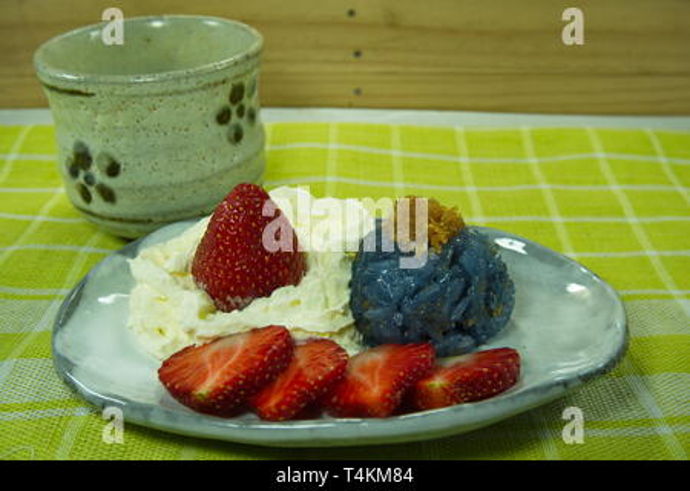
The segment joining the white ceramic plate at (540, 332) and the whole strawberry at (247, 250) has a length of 0.10m.
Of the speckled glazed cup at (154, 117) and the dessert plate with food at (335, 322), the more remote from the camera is the speckled glazed cup.
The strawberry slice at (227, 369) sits 0.39m from the camera.
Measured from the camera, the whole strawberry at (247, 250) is 0.44m away.
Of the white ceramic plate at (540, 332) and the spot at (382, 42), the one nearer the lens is the white ceramic plate at (540, 332).
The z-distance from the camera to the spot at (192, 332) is 0.43m.
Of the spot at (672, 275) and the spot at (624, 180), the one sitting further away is the spot at (624, 180).
